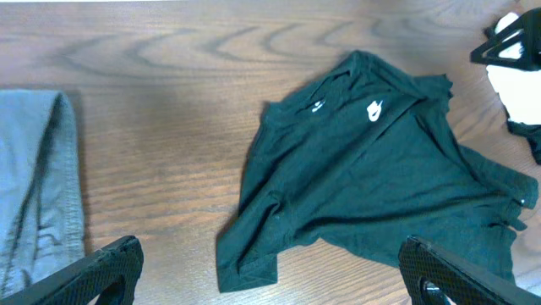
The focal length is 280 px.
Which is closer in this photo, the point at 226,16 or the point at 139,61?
the point at 139,61

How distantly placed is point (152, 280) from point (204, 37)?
1.115ft

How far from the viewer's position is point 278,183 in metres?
0.371

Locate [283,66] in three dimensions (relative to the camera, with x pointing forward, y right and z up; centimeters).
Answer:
(44.4, 1.7, 13.9)

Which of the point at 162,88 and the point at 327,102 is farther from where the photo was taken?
the point at 327,102

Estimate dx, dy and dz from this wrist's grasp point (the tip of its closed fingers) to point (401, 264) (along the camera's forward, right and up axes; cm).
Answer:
(0.1, 4.6, -0.6)

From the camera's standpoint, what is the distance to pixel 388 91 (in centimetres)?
48.8

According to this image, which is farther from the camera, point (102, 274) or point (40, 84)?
point (40, 84)

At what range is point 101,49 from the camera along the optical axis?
367mm

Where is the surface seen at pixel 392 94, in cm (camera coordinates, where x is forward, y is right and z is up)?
(48.7, 21.3, 10.4)

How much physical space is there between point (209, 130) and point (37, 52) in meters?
0.232

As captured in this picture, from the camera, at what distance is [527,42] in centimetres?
30.8

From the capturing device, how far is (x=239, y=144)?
0.377 m

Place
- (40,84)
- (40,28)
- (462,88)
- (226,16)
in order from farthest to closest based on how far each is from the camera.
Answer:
(462,88)
(226,16)
(40,28)
(40,84)

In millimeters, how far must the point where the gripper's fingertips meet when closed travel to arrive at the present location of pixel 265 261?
249

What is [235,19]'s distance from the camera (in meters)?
0.450

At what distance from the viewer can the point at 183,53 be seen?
0.401 meters

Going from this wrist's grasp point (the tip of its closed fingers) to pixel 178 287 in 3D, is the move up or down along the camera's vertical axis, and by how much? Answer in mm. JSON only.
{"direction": "down", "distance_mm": 114}

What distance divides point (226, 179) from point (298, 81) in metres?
0.200

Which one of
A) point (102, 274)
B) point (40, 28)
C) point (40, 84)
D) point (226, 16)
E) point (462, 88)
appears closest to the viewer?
point (102, 274)

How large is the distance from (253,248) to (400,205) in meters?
0.238

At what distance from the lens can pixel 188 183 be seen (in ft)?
1.117

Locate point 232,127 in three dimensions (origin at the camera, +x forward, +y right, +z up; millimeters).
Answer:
(383, -56, 35)

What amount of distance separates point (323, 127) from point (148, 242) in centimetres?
28.4

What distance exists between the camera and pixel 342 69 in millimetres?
462

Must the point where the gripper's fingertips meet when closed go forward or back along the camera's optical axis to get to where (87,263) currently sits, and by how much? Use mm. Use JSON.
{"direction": "back", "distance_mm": 26}

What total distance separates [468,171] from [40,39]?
674mm
